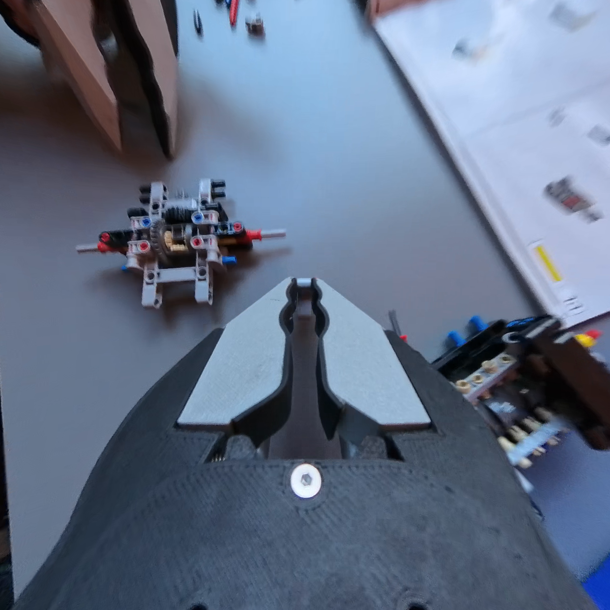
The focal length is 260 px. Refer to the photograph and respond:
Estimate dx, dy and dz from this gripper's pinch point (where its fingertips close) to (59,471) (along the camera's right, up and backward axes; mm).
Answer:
(-151, -116, -5)

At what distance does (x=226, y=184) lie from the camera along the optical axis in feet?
0.610

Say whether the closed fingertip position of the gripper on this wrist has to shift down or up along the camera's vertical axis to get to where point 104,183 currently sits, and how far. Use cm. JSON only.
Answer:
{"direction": "up", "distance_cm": 7.9}

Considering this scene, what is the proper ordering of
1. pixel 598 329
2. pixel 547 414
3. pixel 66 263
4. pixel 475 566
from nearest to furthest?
pixel 475 566, pixel 547 414, pixel 598 329, pixel 66 263

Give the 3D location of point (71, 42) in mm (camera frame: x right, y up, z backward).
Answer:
(-124, 140, -136)

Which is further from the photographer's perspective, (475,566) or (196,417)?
(196,417)

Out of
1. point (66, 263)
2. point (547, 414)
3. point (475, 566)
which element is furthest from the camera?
point (66, 263)

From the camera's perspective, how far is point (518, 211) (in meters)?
0.159

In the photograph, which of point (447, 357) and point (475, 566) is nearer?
point (475, 566)

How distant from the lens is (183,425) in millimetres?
64

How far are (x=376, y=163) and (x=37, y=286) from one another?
25.5 cm

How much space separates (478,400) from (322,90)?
23.0 cm

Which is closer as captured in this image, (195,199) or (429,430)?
(429,430)

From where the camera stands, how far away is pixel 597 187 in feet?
0.516

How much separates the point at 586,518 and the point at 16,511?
319 mm

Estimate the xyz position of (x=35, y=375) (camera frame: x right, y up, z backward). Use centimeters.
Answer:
(-17.9, -4.7, -17.0)

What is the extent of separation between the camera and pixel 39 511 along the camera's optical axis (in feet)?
0.505

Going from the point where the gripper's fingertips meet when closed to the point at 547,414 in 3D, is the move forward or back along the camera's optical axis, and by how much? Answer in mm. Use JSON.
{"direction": "back", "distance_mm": 38}

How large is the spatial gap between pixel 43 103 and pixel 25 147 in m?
0.043

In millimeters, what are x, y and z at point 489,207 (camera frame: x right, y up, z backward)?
(116, 61, -161)

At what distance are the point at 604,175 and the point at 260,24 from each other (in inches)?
10.46

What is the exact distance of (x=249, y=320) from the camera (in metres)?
0.100

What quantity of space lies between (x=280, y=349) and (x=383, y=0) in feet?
0.892

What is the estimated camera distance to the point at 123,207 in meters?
0.189

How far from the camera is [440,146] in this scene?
177mm

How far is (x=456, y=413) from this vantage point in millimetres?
67

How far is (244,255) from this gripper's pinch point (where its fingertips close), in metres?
0.050
